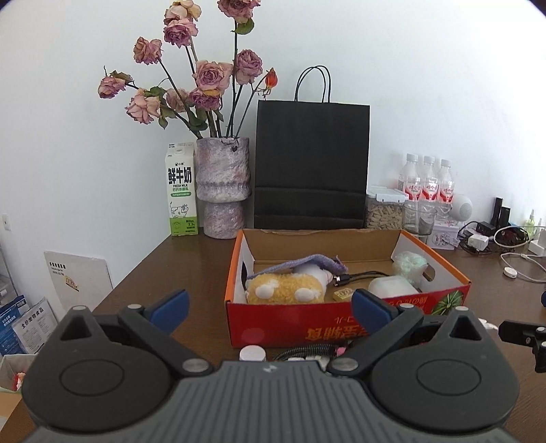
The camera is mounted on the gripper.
<question>So which is further, point (424, 272) or point (335, 117)?</question>
<answer>point (335, 117)</answer>
<question>At what distance from the camera does point (378, 58) appear? No need to be exact.</question>
<answer>54 cm</answer>
<question>In terms of distance to the camera, which is greater: point (95, 189) or point (262, 113)?</question>
<answer>point (95, 189)</answer>
<question>depth from camera for point (256, 37)
No need to be exact.</question>
<answer>54 cm</answer>
<question>i need the depth for point (380, 35)
No need to be exact.</question>
<answer>51 cm</answer>
<question>what's the real distance point (424, 272) to point (256, 37)
No need to be exact.</question>
<answer>68 cm</answer>
